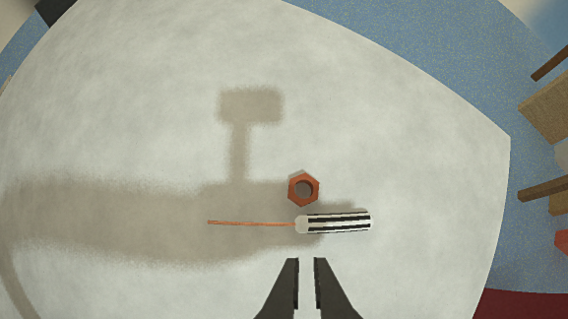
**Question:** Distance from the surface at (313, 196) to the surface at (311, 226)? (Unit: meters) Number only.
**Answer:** 0.03

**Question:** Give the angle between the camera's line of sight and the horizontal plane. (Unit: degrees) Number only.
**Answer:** 73

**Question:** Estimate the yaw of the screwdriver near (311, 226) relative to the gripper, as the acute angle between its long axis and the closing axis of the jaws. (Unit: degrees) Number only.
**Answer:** 0

